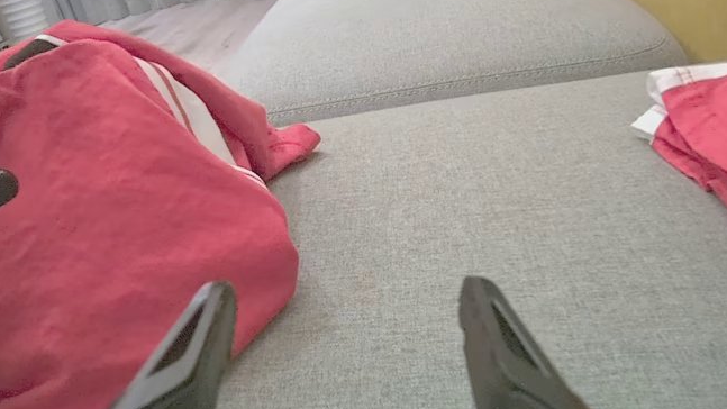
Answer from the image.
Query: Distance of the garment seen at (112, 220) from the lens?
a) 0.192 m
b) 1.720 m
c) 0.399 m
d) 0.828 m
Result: a
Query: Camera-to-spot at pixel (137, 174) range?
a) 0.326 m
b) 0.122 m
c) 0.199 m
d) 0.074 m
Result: c
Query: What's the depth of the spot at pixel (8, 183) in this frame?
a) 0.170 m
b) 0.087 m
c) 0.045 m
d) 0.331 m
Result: a
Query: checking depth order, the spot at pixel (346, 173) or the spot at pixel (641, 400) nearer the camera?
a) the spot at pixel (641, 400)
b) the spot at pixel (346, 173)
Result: a
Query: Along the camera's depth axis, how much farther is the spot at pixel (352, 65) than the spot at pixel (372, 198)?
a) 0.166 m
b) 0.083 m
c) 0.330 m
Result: c
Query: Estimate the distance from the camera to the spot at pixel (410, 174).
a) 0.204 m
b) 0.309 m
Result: b
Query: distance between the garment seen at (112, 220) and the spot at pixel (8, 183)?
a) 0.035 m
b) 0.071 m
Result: a
